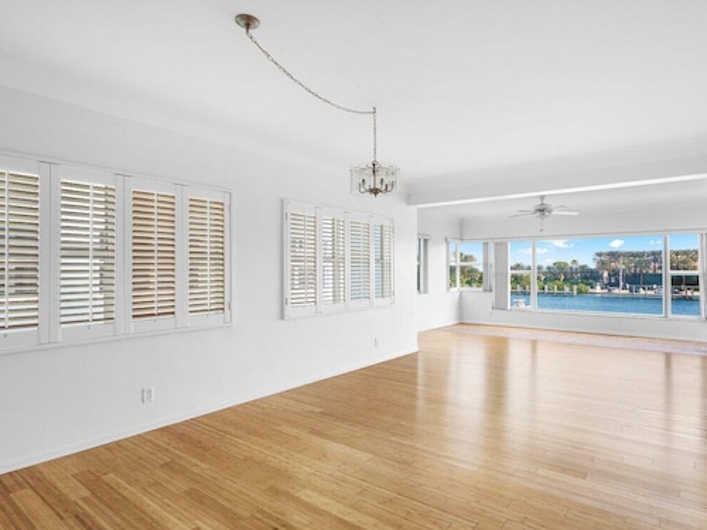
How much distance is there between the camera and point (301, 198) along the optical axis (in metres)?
5.22

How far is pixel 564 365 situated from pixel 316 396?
355 cm

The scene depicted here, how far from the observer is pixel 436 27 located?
2.48 meters

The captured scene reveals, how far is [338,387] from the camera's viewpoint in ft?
16.7

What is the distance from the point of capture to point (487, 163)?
5467 mm

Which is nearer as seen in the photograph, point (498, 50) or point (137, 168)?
point (498, 50)

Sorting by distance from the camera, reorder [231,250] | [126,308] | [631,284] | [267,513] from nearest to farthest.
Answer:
[267,513], [126,308], [231,250], [631,284]

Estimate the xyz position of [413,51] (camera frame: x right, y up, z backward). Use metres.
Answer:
(0.38, 1.32, -2.77)

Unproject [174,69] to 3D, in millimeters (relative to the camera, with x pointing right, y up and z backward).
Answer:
(-1209, 1329, -3189)

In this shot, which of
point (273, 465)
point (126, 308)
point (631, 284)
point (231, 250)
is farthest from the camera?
point (631, 284)

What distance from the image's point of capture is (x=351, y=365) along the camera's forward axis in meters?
5.90

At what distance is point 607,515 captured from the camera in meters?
2.32

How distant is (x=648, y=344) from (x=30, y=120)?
29.3 feet

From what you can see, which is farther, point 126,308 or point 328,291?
point 328,291

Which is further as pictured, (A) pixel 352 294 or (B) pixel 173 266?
(A) pixel 352 294

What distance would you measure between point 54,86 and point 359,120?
89.9 inches

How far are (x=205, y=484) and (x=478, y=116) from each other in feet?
11.4

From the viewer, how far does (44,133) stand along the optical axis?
3.34 meters

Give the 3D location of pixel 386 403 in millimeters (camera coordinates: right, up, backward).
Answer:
(340, -1382, -4458)

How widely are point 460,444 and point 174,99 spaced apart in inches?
138

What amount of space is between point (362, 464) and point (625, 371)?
4.34 meters

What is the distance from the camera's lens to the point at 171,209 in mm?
4010

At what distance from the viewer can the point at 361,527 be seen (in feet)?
7.63
